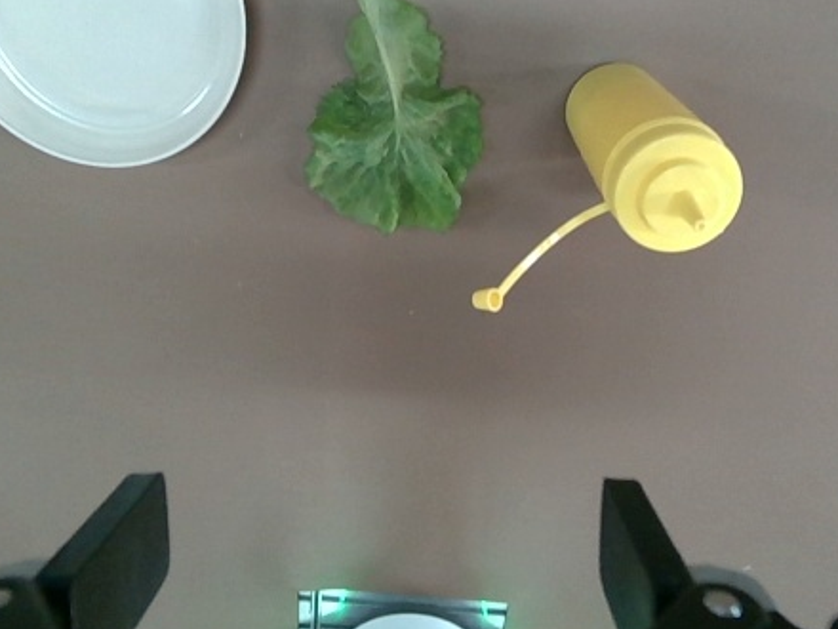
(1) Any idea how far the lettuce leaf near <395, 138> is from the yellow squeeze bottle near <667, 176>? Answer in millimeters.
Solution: 207 millimeters.
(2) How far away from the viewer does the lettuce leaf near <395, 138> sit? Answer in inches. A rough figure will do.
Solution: 19 inches.
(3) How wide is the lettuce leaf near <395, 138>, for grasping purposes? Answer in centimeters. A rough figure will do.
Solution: 11 centimeters.
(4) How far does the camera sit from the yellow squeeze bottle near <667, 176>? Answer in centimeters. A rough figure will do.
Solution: 34 centimeters.
